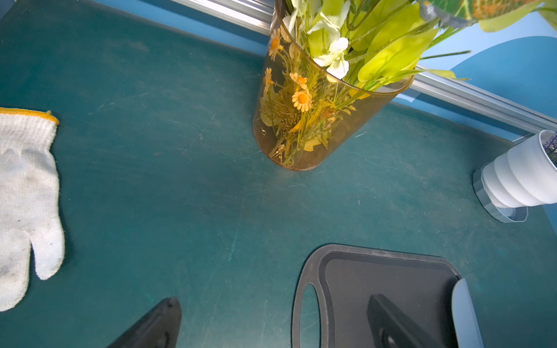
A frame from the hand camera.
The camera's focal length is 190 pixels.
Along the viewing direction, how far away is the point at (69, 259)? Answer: 0.202 metres
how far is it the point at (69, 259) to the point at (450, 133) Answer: 0.717 metres
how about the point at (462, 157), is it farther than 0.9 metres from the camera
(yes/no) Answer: No
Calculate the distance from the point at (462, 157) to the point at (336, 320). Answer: 0.468 metres
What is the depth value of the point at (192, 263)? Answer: 0.232 metres
